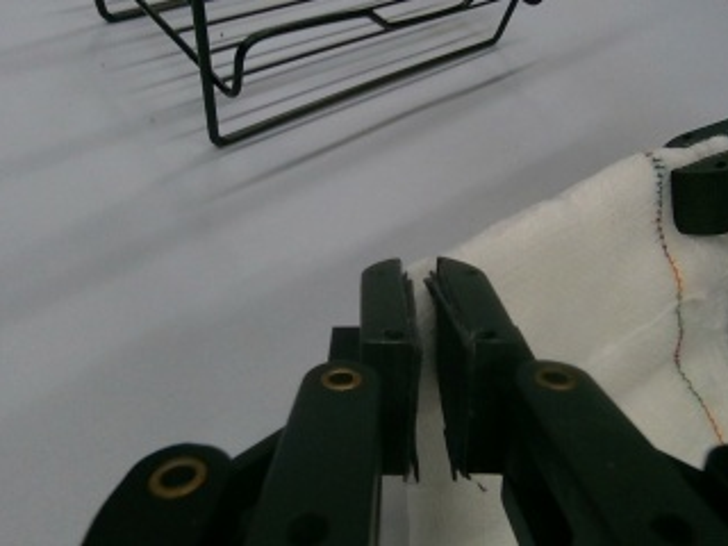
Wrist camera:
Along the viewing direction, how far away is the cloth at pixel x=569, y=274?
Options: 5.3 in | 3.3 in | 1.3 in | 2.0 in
5.3 in
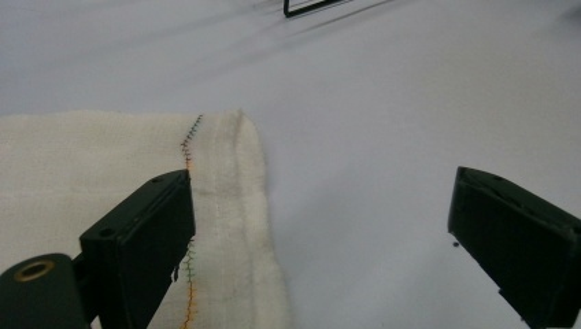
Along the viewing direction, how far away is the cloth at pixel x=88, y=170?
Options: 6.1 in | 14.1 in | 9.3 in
6.1 in
